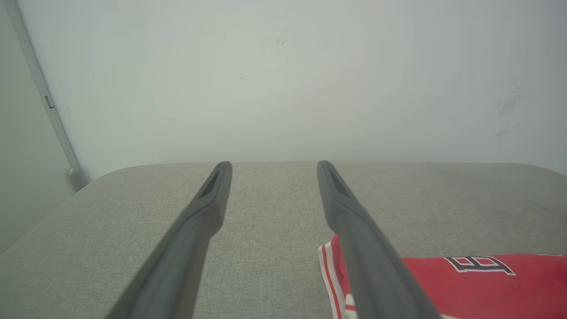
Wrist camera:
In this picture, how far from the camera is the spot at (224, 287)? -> Its depth is about 0.222 m.
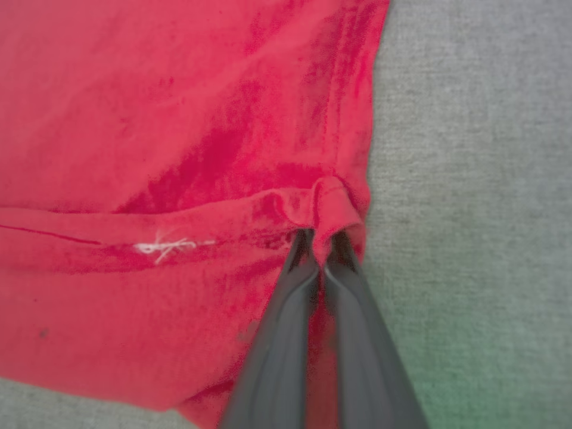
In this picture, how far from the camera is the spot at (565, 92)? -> Its depth is about 0.089 m.
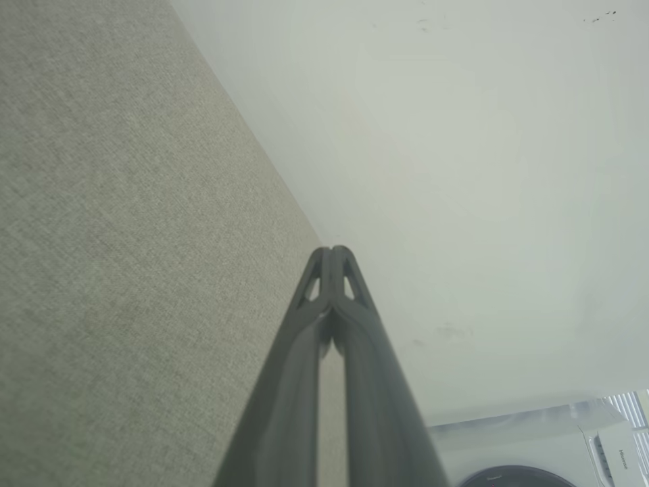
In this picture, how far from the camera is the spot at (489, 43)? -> Its depth is about 0.473 m.
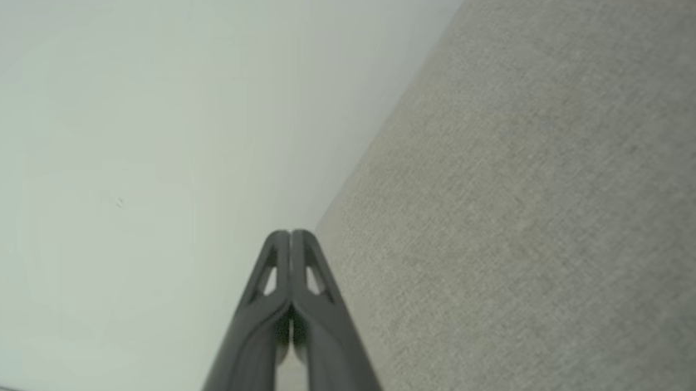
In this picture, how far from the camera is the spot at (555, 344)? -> Its depth is about 0.168 m.
